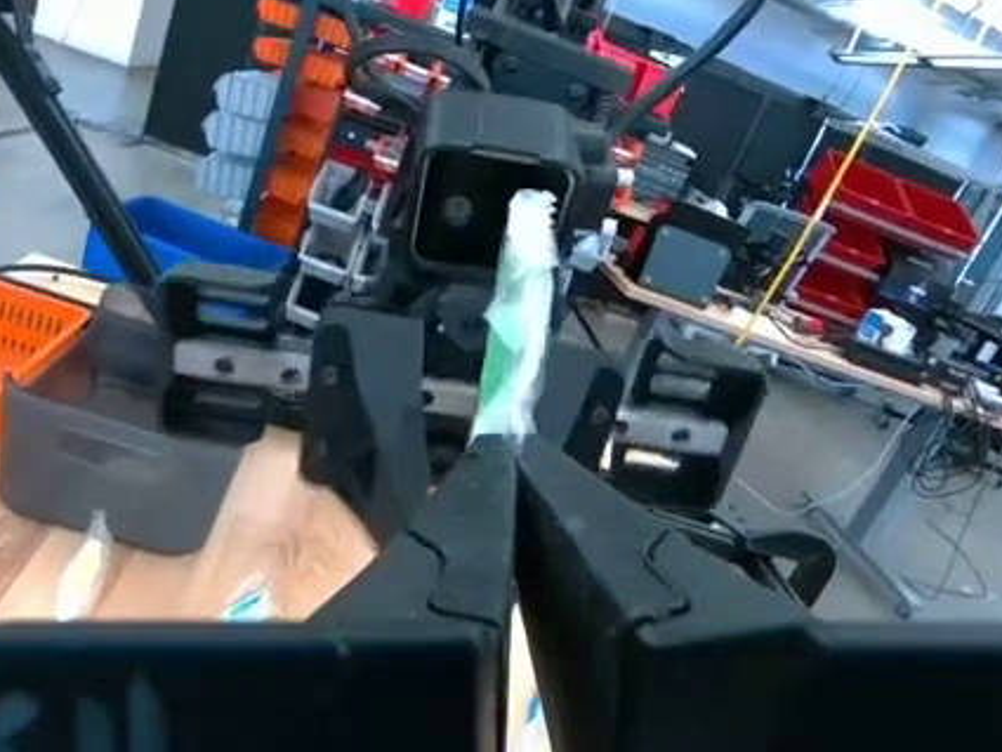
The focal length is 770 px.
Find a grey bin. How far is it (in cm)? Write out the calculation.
Pixel: (93, 458)
Edges: (5, 398), (237, 461)
Size in the image = √((237 − 5)² + (461 − 398)²) = 240 px
Actual size ≈ 12.7 cm
Depth = focal length × actual size / size in the image = 770 × 12.7 / 240 = 40.7 cm
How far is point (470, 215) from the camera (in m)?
0.228
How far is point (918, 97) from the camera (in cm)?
474.5
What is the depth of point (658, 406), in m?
0.237
